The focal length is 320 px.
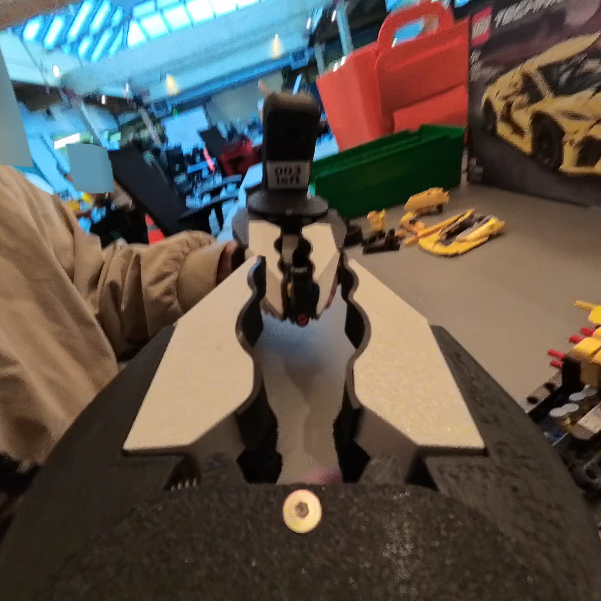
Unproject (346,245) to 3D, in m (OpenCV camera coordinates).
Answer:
(0.077, -0.091, 0.522)

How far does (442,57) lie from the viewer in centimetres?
67.2

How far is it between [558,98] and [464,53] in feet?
1.38

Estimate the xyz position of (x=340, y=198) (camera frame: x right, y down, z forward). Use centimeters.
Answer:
(7.7, -19.6, 59.9)

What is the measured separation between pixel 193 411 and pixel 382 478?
0.135ft

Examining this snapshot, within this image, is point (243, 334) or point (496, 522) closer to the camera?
point (496, 522)

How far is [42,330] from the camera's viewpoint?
32.6cm

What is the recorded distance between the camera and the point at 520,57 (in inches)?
16.26

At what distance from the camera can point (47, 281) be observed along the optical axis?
0.34 meters

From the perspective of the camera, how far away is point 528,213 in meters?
0.43

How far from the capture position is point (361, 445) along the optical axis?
7.8 centimetres

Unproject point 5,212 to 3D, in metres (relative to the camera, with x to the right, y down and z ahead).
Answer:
(-0.293, -0.088, 0.319)

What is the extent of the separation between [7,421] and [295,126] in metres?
0.35

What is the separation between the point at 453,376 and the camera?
0.08 metres

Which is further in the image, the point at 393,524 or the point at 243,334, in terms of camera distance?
the point at 243,334

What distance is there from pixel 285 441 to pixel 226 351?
0.19 meters

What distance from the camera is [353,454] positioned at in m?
0.22

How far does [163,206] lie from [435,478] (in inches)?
56.91

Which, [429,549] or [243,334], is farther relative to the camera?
[243,334]

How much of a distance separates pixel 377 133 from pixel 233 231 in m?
0.67

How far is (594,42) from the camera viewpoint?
0.33 m
